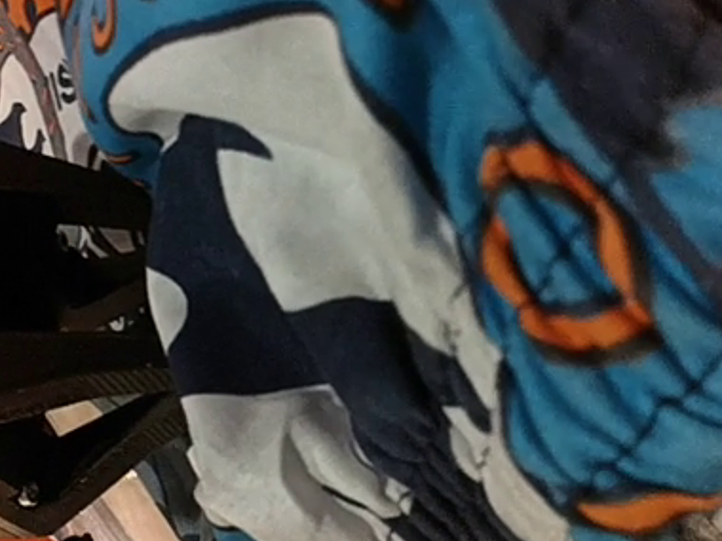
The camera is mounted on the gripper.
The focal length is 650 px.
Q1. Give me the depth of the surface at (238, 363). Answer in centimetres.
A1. ~9.9 centimetres

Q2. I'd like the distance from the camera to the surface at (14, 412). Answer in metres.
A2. ~0.107 metres

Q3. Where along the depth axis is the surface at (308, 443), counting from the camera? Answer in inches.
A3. ~3.9 inches

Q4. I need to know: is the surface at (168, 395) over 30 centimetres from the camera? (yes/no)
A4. no

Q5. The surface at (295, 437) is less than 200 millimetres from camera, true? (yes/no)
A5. yes

